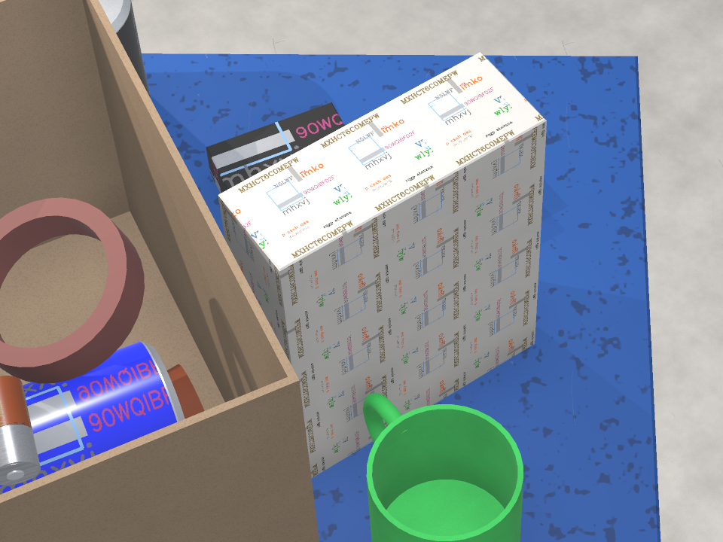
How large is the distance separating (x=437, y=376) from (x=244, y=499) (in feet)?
0.648

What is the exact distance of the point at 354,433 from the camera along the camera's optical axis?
1.163 meters

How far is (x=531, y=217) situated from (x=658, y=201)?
1.270 metres

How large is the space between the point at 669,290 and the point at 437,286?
3.991 ft

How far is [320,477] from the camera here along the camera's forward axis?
3.843ft

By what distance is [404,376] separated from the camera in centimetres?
115.0

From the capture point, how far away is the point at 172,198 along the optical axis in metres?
1.086

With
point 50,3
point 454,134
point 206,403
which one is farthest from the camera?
point 206,403

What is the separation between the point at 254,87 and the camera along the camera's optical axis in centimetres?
134.5

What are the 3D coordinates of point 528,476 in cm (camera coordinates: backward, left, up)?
(-116.6, -9.7, -11.9)

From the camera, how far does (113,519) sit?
0.973m

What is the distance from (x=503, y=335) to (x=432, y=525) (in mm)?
122

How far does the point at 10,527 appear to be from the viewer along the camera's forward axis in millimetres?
938

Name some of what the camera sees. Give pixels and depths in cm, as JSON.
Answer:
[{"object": "mug", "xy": [441, 475], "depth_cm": 115.9}]

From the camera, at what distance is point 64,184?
4.062 feet

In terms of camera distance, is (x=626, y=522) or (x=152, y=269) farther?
(x=152, y=269)

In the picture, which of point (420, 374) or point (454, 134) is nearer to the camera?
point (454, 134)

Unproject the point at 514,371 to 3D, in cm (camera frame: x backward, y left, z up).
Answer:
(-120.8, -9.2, -6.0)
